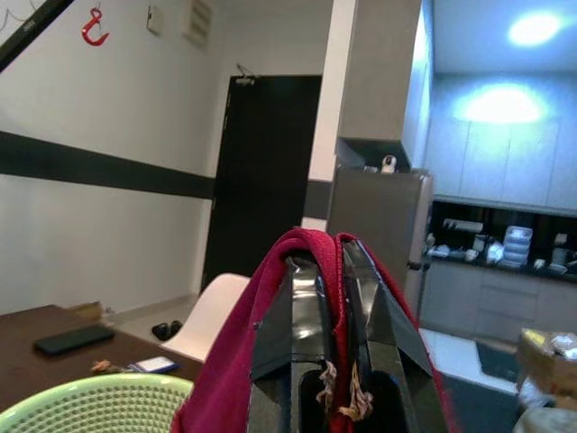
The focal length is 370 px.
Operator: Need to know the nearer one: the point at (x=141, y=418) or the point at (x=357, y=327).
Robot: The point at (x=357, y=327) is the nearer one.
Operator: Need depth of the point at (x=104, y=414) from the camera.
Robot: 499 mm, roughly.
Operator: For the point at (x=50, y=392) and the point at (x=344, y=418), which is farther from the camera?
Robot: The point at (x=50, y=392) is further away.
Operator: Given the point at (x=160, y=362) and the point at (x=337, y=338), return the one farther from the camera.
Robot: The point at (x=160, y=362) is farther.
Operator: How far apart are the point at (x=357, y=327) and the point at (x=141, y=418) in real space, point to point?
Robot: It's about 557 mm.
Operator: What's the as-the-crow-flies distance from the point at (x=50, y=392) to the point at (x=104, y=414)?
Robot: Straight line: 75 mm.
